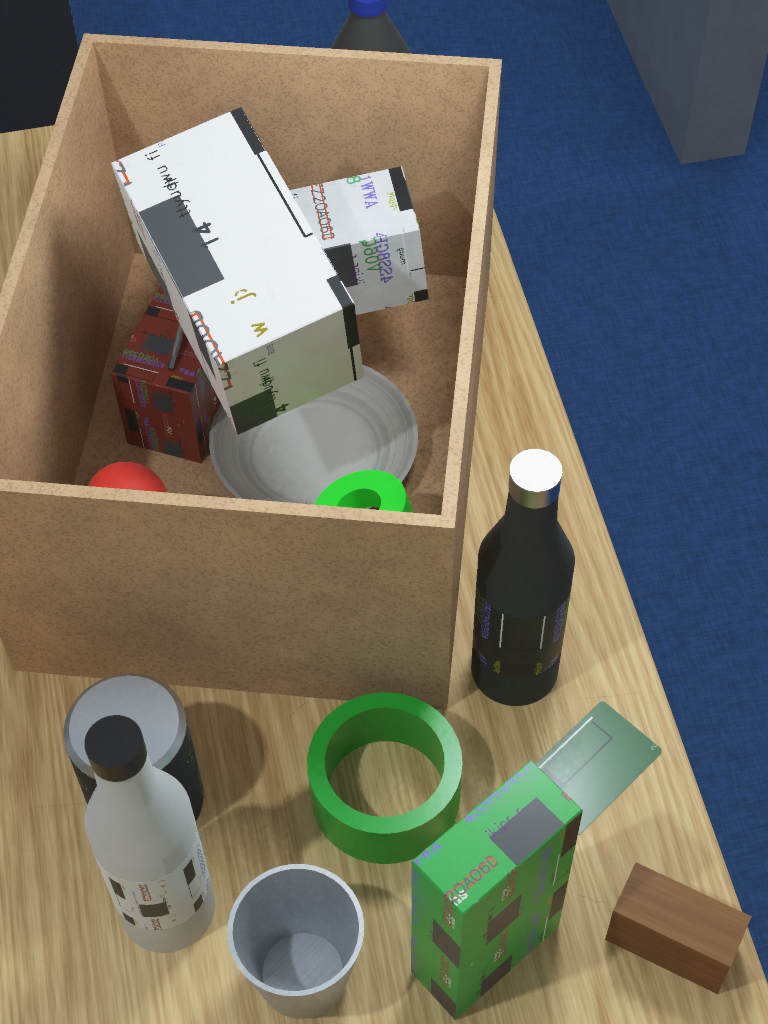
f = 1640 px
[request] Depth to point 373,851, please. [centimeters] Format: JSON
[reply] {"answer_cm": 103.4}
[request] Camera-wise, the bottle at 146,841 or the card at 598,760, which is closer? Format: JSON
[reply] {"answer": "bottle"}
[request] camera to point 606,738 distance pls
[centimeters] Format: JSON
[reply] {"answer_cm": 109.7}
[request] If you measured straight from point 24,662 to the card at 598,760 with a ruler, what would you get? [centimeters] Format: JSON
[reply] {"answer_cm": 39.4}
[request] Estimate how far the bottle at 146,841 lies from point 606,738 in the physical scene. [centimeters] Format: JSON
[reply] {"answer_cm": 34.5}
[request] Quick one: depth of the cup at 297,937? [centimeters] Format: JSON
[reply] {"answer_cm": 101.9}
